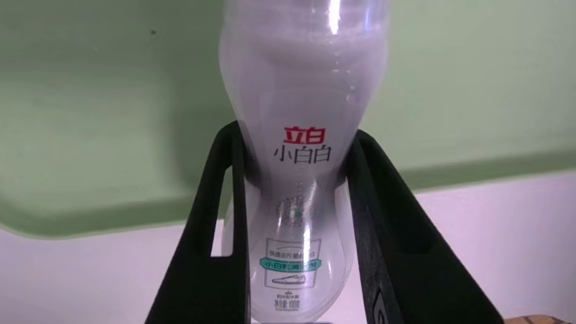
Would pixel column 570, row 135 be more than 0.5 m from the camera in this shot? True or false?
false
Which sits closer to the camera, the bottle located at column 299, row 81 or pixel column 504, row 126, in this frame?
the bottle located at column 299, row 81
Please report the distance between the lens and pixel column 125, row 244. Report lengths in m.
0.197 m
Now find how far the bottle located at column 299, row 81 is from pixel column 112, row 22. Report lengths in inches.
3.1 in
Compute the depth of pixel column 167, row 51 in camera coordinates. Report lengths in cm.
15.3 cm
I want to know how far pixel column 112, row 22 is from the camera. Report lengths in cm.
14.3 cm
